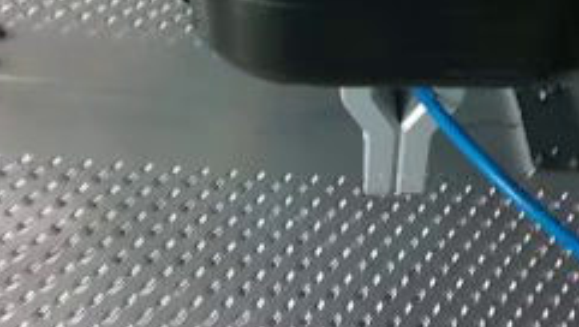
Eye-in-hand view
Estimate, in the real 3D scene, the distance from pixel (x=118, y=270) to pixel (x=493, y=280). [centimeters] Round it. 26 cm
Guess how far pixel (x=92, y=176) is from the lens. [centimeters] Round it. 51 cm
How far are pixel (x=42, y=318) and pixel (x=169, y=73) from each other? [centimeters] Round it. 21 cm
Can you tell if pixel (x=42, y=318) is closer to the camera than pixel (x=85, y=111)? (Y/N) Y
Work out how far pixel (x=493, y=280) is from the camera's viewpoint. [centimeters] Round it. 51 cm
